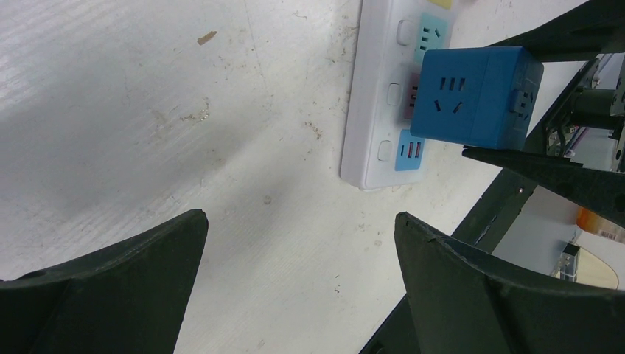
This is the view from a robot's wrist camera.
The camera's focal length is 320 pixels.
Q1. How far is the surface at (452,99) from where the picture was taken in inches?
A1. 8 inches

Q2. What is the depth value of the surface at (195,34) in inches?
A2. 7 inches

Q3. In this image, which is closer: the surface at (285,19) or the surface at (31,36)?
A3. The surface at (31,36)

